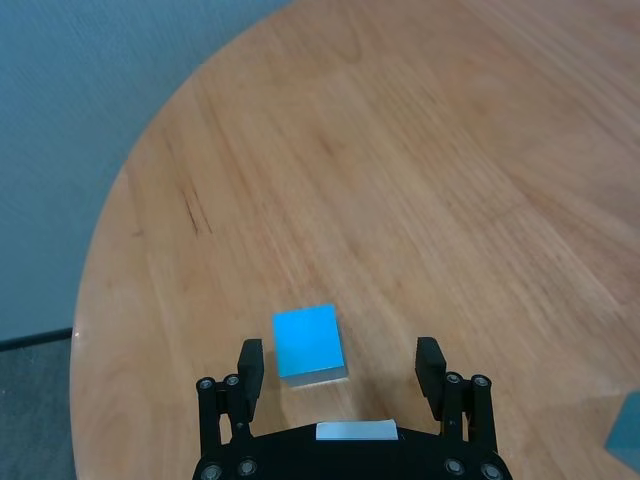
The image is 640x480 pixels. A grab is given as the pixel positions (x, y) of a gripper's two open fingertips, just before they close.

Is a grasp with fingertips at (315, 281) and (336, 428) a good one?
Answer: Yes

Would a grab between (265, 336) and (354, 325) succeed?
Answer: Yes

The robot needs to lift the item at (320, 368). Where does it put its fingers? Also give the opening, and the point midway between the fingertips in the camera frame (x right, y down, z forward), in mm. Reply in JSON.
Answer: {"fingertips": [[263, 360], [362, 342]], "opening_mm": 52, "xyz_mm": [-1, 55, 202]}

